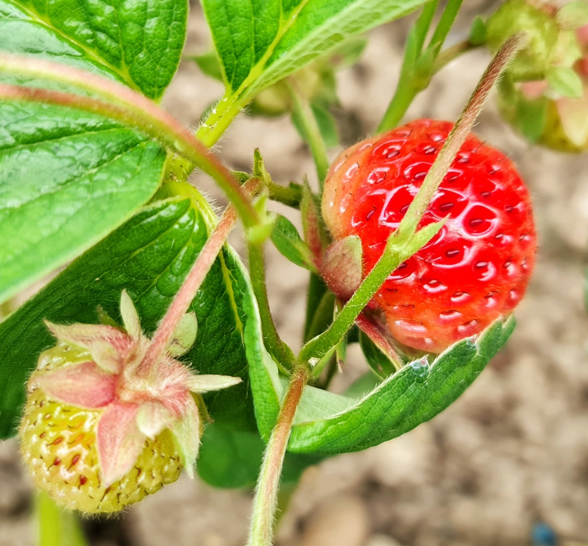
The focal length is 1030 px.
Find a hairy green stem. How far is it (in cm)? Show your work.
Position in the image: (458, 135)
Edge pixels: (400, 236), (519, 33)
Span in pixels = sqrt((519 - 400)^2 + (236 - 33)^2) = 235 px
Physical span: about 2.9 cm
Distance from the camera = focal length * physical span / span in pixels = 1030 * 2.9 / 235 = 12.7 cm
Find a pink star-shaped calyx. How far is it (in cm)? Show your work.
Position in the image: (131, 388)
Edge pixels: (46, 324), (200, 432)
Span in pixels = sqrt((200 - 46)^2 + (432 - 324)^2) = 188 px
Physical span: about 2.3 cm
Distance from the camera = focal length * physical span / span in pixels = 1030 * 2.3 / 188 = 12.6 cm
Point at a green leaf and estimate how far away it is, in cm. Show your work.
Position in the image: (380, 403)
Edge pixels: (262, 433), (507, 338)
Span in pixels = sqrt((507 - 262)^2 + (433 - 338)^2) = 263 px
Physical span: about 3.3 cm
Distance from the camera = focal length * physical span / span in pixels = 1030 * 3.3 / 263 = 12.9 cm
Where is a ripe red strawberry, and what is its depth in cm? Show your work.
Position in the image: (459, 248)
Edge pixels: (373, 137), (495, 318)
Span in pixels = sqrt((495 - 373)^2 + (318 - 137)^2) = 218 px
Physical span: about 3.1 cm
Distance from the camera = focal length * physical span / span in pixels = 1030 * 3.1 / 218 = 14.6 cm
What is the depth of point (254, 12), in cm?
12.6
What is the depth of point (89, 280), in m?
0.131
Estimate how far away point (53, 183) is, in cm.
11.9
